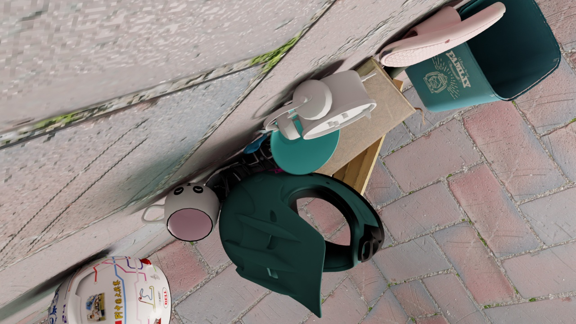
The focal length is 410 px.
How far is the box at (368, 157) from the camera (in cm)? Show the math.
Edge pixels: (402, 82), (341, 180)
True size across the line of sight ≈ 23.6 cm
Size in the image = √((402 − 341)² + (180 − 82)²) = 115 px
Distance from the camera = focal length × true size ÷ size in the image = 410 × 23.6 ÷ 115 = 84.1 cm
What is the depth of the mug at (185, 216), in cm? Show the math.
Edge pixels: (141, 215), (218, 215)
True size across the line of sight ≈ 12.5 cm
Size in the image = 218 − 141 = 77 px
Distance from the camera = focal length × true size ÷ size in the image = 410 × 12.5 ÷ 77 = 66.6 cm
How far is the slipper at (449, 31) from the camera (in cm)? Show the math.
Edge pixels: (379, 60), (501, 2)
True size across the line of sight ≈ 21.2 cm
Size in the image = √((501 − 379)² + (60 − 2)²) = 135 px
Distance from the camera = focal length × true size ÷ size in the image = 410 × 21.2 ÷ 135 = 64.4 cm
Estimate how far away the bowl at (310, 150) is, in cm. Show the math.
Edge pixels: (269, 141), (338, 141)
True size across the line of sight ≈ 10.6 cm
Size in the image = 338 − 269 = 69 px
Distance from the camera = focal length × true size ÷ size in the image = 410 × 10.6 ÷ 69 = 63.0 cm
